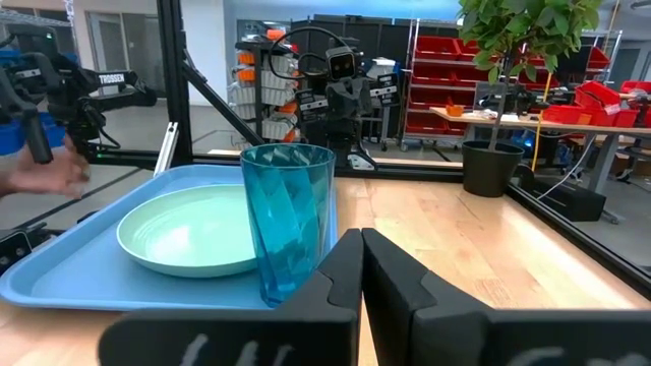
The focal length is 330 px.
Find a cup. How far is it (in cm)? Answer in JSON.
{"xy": [288, 169], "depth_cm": 26.9}
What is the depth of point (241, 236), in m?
0.462
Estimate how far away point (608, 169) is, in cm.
272.9
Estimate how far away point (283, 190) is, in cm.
28.1
